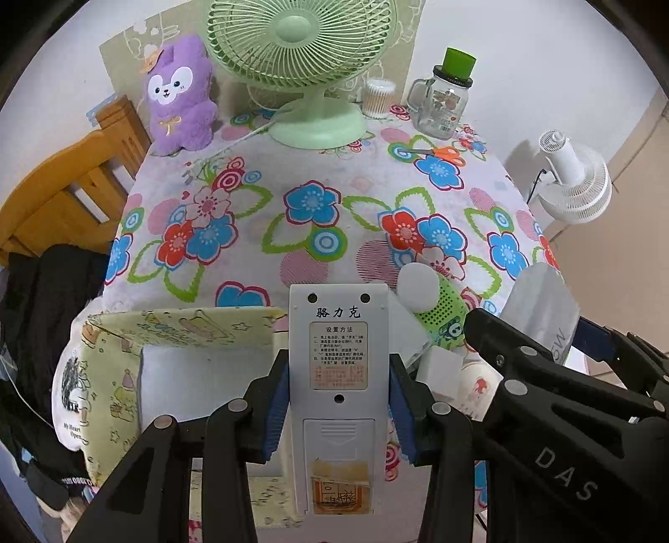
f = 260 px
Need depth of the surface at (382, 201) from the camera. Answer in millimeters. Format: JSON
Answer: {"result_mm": 330}
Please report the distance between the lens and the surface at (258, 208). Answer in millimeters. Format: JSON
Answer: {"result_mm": 315}
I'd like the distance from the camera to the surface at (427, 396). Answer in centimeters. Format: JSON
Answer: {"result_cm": 8.4}
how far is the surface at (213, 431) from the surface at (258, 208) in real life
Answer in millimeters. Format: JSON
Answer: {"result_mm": 302}
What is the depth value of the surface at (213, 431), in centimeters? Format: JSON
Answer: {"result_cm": 6.2}
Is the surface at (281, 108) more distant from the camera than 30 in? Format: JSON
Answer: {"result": false}
